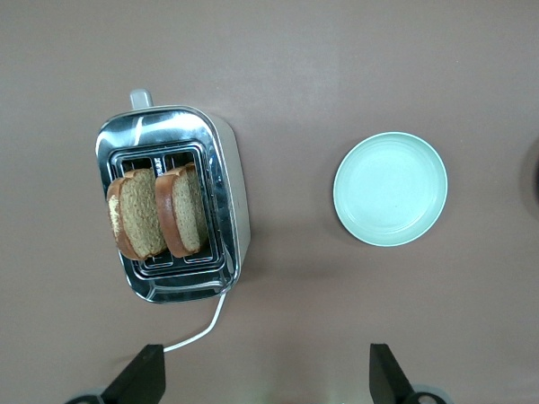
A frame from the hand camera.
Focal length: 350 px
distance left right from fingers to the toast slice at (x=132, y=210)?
To be in line with the toast slice at (x=132, y=210), the fingertips should slide 174 millimeters to the left.
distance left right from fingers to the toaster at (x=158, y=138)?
To be in line with the toaster at (x=158, y=138), the fingertips should slide 146 millimeters to the left.
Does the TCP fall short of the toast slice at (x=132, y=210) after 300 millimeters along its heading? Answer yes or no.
No
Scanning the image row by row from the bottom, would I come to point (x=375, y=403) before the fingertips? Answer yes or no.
Yes.
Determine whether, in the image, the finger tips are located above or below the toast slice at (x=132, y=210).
The finger tips appear below the toast slice at (x=132, y=210) in the image.
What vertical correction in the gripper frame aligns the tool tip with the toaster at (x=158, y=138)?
The up/down offset of the toaster at (x=158, y=138) from the tool axis, in gripper coordinates, is 136 millimeters up.
